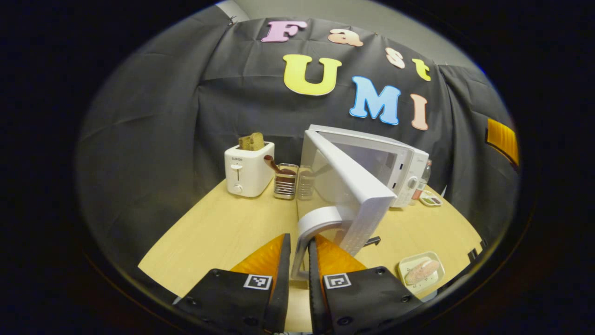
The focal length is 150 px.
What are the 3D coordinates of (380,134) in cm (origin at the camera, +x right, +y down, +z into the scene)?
(54.0, -26.7, 84.4)

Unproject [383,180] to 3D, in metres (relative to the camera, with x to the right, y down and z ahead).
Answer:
(0.327, 0.044, 0.498)

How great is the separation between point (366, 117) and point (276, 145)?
1.933 feet

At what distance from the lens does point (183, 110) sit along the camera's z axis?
1.779 ft

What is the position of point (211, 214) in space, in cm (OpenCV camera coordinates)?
(-25.7, 14.9, 36.8)

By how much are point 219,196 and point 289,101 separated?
0.653 metres

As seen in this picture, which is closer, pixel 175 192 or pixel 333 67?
pixel 175 192

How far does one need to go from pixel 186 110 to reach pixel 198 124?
14.4cm

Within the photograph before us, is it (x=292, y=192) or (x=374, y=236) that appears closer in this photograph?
(x=374, y=236)

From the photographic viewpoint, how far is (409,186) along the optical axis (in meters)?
0.438

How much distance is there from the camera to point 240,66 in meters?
0.613

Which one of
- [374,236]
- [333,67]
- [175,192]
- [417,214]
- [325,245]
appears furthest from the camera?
[333,67]

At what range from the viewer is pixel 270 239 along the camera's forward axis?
1.077 ft

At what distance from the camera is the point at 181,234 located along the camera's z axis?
25.8 cm

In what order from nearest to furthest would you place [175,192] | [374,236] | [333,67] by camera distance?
[374,236]
[175,192]
[333,67]

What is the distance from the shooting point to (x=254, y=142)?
51.9 centimetres

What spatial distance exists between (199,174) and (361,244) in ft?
3.152

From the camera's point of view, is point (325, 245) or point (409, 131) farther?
point (409, 131)

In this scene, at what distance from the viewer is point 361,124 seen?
0.829 meters

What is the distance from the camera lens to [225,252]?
25.9 centimetres

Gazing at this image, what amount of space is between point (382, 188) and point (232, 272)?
128 mm

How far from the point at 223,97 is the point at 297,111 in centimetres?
44.1

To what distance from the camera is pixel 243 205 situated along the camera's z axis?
0.447 metres
